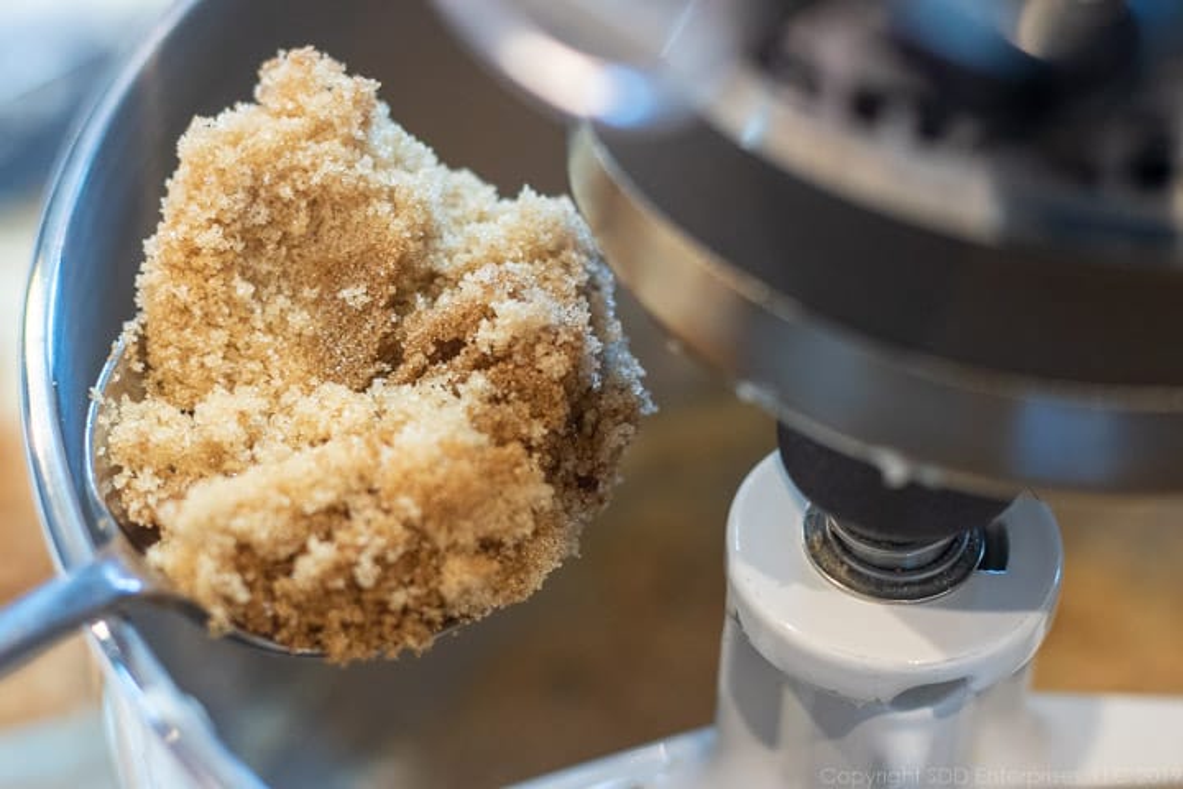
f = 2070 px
Let me know the depth of the clump of sugar at 363,375. Measure in cm. Return JSON.
Answer:
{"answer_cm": 23.2}
is the clump of sugar at 363,375 over 10 cm wide
Return JSON.
Answer:
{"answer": false}
